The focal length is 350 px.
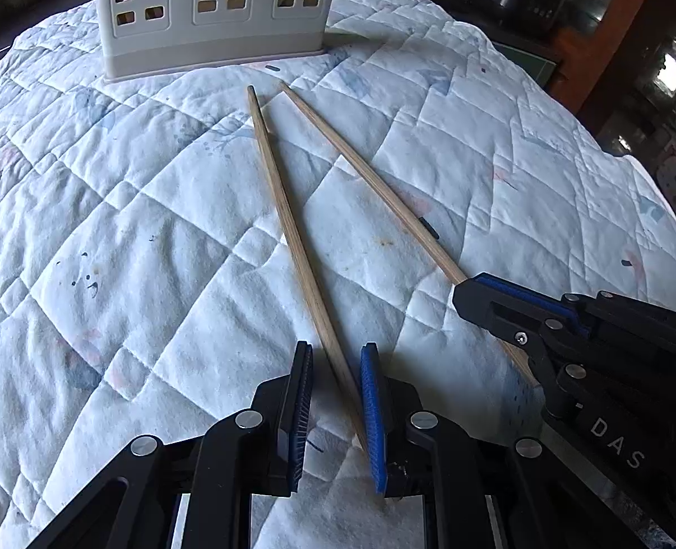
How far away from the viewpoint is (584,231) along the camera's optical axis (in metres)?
0.209

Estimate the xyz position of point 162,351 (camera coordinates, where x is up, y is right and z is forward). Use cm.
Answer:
(-2.9, -6.6, 11.7)

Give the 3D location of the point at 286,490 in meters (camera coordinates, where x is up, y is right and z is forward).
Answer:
(-0.048, -0.012, 0.066)

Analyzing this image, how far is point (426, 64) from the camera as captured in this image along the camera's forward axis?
0.297 m

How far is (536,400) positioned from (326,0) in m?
0.311

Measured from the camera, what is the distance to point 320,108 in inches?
8.34

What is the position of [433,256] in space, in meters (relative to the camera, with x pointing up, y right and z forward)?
(0.008, 0.046, 0.162)

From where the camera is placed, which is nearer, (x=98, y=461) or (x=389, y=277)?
(x=98, y=461)

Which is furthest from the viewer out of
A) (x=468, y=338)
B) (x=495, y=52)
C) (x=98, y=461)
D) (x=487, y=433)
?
(x=495, y=52)

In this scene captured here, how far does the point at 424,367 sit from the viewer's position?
132 mm

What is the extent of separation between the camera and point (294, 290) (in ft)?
0.458

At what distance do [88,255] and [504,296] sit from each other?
7.10 inches

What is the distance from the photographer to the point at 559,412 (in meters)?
0.082

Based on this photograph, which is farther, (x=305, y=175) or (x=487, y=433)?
(x=305, y=175)

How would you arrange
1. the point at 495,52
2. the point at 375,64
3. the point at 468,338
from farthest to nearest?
the point at 495,52 → the point at 375,64 → the point at 468,338

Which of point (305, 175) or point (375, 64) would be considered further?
point (375, 64)

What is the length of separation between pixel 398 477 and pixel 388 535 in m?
0.056

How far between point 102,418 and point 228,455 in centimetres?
7.2

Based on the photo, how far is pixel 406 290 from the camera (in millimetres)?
151

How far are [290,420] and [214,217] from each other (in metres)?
0.104

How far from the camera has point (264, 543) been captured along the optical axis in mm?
88

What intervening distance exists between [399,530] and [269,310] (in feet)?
0.323

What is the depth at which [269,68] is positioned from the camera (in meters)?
0.233
